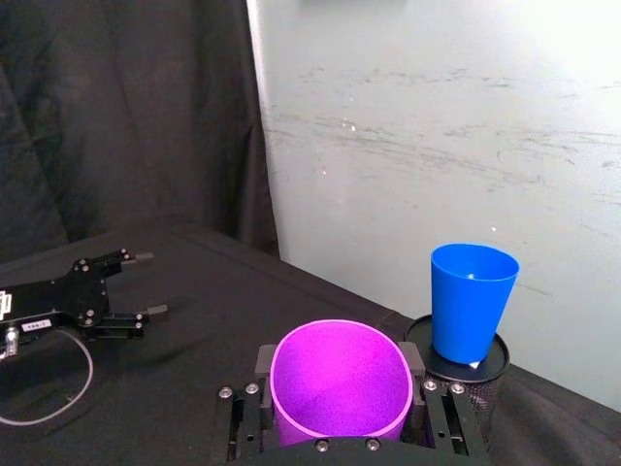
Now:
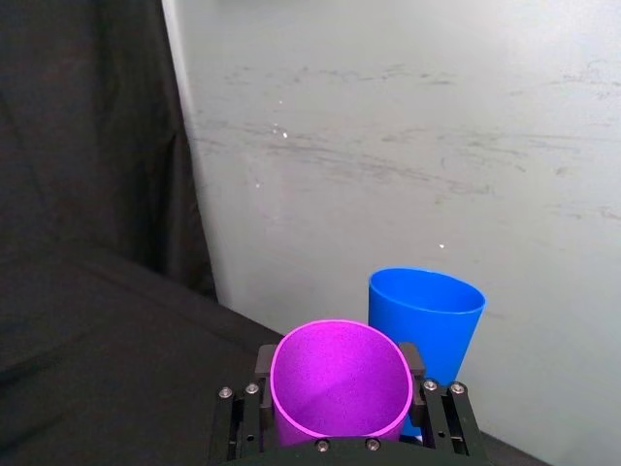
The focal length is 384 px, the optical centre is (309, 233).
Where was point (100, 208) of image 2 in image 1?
[191, 189]
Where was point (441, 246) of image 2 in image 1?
[493, 228]
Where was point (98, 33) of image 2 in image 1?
[197, 39]
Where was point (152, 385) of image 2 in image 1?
[261, 324]
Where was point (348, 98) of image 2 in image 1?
[414, 97]
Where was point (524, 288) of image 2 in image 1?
[568, 268]
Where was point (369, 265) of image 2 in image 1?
[426, 243]
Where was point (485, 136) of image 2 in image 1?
[539, 133]
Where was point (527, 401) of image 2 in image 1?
[566, 369]
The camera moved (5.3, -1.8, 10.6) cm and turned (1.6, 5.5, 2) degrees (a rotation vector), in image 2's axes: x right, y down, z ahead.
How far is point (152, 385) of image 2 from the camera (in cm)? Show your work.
In image 1: (261, 324)
Lens distortion: small
Corrected for the turn = (261, 324) rotated by (-1.6, -5.5, -2) degrees = (226, 339)
Disparity in x = 226 - 152 = 74 px
Pixels from centre = 226 - 309 = -83 px
Depth = (focal length * move right - pixels from centre * move ahead) / disparity = (384 * 5.3 - (-83) * 10.6) / 74 = (2035.2 - (-879.8)) / 74 = 2915 / 74 = 39.4 cm
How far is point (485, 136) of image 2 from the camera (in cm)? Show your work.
In image 1: (539, 133)
Lens distortion: small
Corrected for the turn = (539, 133) rotated by (-1.6, -5.5, -2) degrees = (487, 142)
Disparity in y = 142 - 136 = 6 px, too small to triangulate
Depth by eye ~ 49.8 cm
